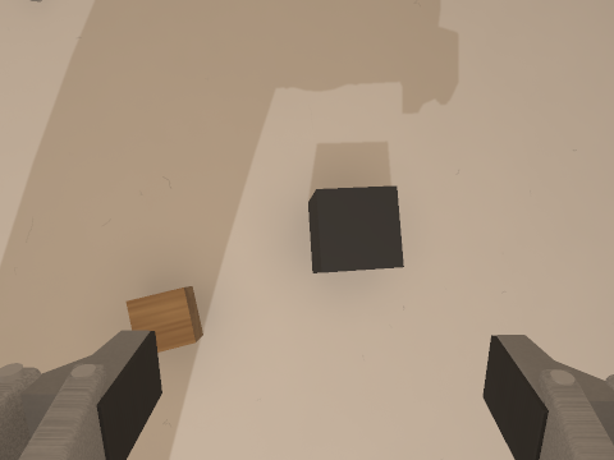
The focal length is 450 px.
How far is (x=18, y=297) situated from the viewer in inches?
9.86

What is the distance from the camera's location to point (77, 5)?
0.270 meters

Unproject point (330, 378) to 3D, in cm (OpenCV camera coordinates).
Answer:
(1.4, 8.8, 26.2)

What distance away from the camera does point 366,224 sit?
229 millimetres

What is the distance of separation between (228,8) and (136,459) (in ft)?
0.884

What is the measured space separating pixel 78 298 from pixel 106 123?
10.2 cm

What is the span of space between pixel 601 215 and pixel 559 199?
3.1 centimetres

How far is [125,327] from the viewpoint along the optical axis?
10.00 inches

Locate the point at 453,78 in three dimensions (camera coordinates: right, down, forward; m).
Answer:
(0.096, -0.099, 0.289)

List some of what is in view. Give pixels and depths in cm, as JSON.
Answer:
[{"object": "cube", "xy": [354, 229], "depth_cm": 22.8}, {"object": "block", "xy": [168, 317], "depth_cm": 22.9}]

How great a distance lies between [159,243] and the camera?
0.854ft

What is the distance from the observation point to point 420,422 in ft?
0.867

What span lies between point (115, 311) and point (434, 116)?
0.741 feet

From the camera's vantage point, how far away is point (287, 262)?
26.6 centimetres

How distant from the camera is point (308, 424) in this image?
25.8 cm
